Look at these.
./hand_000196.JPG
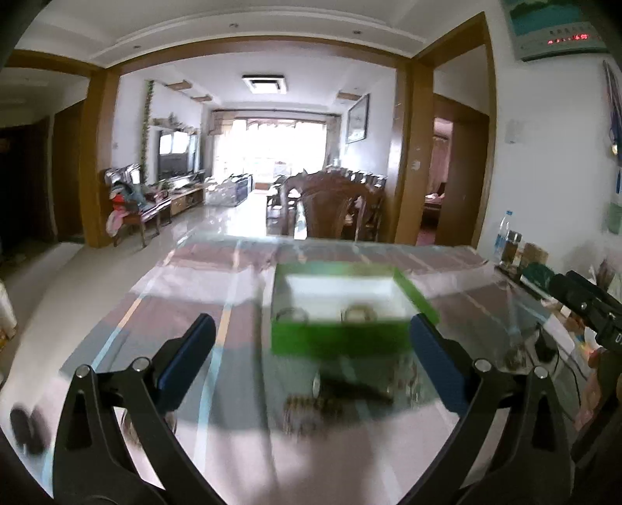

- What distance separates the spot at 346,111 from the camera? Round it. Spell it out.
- Four hundred ninety-six centimetres
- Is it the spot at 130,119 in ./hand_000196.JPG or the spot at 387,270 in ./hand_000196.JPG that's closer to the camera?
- The spot at 387,270 in ./hand_000196.JPG
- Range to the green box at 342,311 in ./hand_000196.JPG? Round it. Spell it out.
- Forty-six centimetres
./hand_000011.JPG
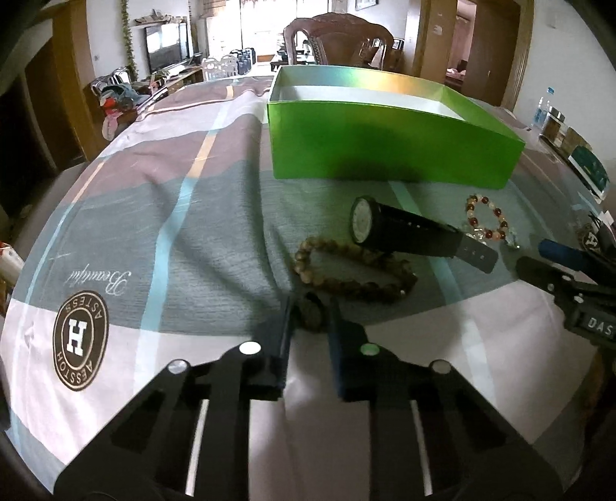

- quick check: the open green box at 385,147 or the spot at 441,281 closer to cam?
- The spot at 441,281
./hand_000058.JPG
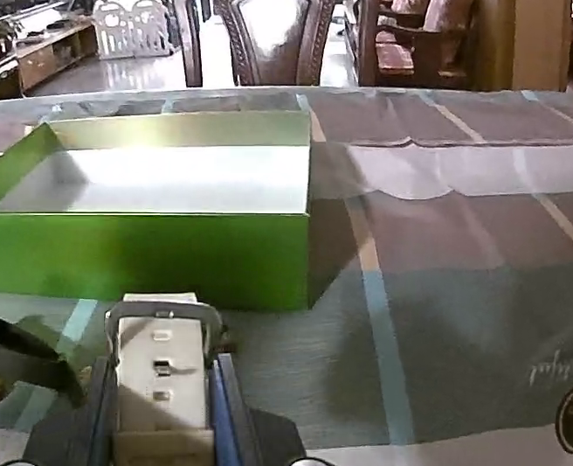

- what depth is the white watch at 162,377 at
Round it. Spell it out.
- Eleven centimetres
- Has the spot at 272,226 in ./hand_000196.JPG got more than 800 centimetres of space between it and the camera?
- No
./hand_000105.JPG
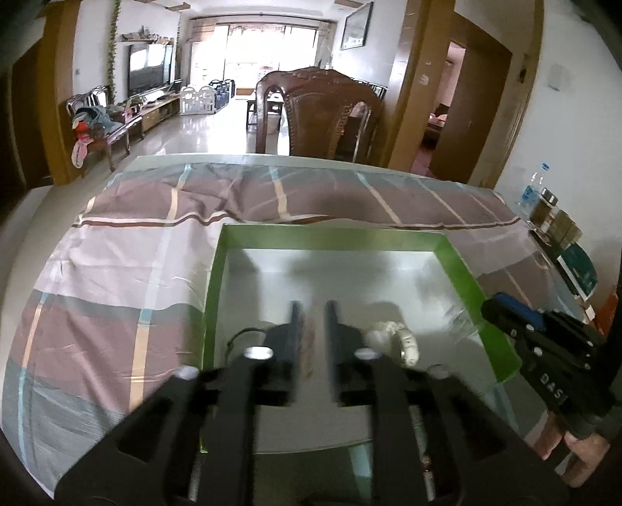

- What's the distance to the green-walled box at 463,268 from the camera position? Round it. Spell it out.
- Twenty-five centimetres
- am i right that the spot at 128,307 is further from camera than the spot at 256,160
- No
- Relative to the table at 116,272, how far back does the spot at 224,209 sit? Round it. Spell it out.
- Twelve centimetres
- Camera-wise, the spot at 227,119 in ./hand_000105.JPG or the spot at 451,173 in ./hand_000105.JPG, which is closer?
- The spot at 451,173 in ./hand_000105.JPG
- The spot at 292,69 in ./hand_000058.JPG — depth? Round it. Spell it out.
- One hundred eleven centimetres
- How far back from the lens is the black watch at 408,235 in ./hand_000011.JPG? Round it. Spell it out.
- Fourteen centimetres
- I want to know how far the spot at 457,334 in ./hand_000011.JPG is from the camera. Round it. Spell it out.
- Twelve centimetres
